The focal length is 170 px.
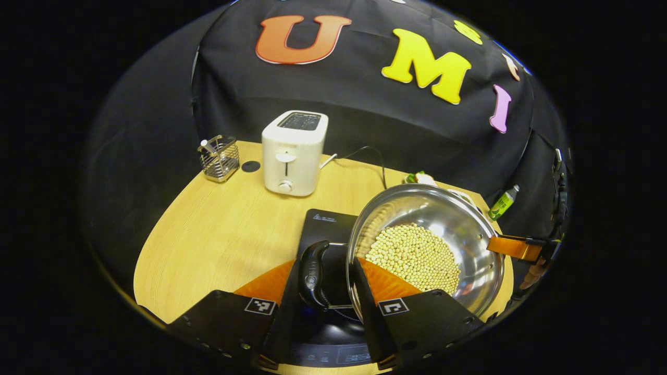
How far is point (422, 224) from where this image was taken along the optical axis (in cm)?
23.6

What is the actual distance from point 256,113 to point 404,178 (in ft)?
1.916

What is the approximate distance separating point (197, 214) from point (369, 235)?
1.111ft

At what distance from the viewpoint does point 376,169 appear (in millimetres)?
552

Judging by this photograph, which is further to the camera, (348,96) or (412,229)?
(348,96)

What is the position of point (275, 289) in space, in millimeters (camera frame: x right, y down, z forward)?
(-37, 73, 85)

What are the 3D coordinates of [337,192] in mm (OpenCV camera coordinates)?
(12, 9, 414)

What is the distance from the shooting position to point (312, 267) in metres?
0.117

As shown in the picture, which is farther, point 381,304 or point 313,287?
point 313,287

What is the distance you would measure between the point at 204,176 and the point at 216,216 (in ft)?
0.541

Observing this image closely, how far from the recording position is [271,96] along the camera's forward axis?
452mm

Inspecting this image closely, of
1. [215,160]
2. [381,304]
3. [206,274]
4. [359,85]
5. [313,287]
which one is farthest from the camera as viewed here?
[359,85]

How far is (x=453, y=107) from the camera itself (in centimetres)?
44.0

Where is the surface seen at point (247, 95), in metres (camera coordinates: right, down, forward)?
(-0.296, -0.372, 0.435)

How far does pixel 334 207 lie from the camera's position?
0.376 m

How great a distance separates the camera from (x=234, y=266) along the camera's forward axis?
0.699ft

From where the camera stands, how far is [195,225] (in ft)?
0.800

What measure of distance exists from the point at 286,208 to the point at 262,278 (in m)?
0.250

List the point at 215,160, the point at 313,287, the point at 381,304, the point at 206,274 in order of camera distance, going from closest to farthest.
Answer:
the point at 381,304
the point at 313,287
the point at 206,274
the point at 215,160

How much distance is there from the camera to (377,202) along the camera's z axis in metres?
0.191

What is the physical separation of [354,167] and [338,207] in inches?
7.98

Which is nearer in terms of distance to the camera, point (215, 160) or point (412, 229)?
point (412, 229)

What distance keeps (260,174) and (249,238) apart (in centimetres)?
20.8
